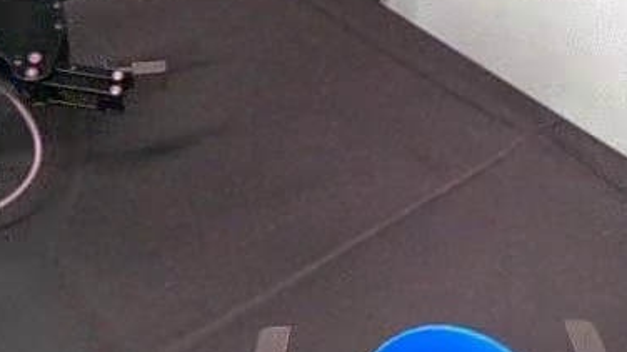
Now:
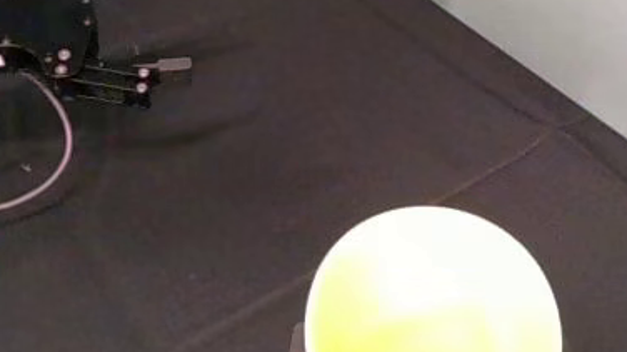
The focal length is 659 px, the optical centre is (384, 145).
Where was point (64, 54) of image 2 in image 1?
[34, 57]
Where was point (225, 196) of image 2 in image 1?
[202, 204]
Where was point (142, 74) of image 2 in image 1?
[116, 76]
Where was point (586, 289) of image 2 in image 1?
[570, 283]
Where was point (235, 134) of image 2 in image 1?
[210, 145]
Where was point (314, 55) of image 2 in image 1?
[287, 69]
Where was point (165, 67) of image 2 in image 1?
[140, 70]
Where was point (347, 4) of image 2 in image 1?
[318, 20]
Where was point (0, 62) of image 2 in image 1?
out of view
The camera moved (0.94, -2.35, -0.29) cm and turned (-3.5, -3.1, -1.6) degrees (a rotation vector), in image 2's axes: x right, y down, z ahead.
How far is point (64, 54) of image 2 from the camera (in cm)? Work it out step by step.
Match in image 1: (34, 57)
Lens distortion: small
Without the rotation = (34, 57) rotated by (3.5, 3.1, 1.6) degrees = (78, 9)
Disparity in y = 9 − 54 = -45 px
Pixels from centre = 9 − 145 = -136 px
Depth = (focal length × move down − pixels from centre × move ahead) / disparity = (659 × (-2.35) − (-136) × (-0.29)) / (-45) = (-1548.65 − 39.44) / (-45) = -1588.09 / (-45) = 35.3 cm
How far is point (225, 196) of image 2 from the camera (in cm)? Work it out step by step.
Match in image 1: (202, 204)
Lens distortion: small
Without the rotation = (202, 204) rotated by (3.5, 3.1, 1.6) degrees = (239, 159)
Disparity in y = 159 − 196 = -37 px
Pixels from centre = 159 − 145 = 14 px
Depth = (focal length × move down − pixels from centre × move ahead) / disparity = (659 × (-2.35) − 14 × (-0.29)) / (-37) = (-1548.65 − (-4.06)) / (-37) = -1544.59 / (-37) = 41.7 cm
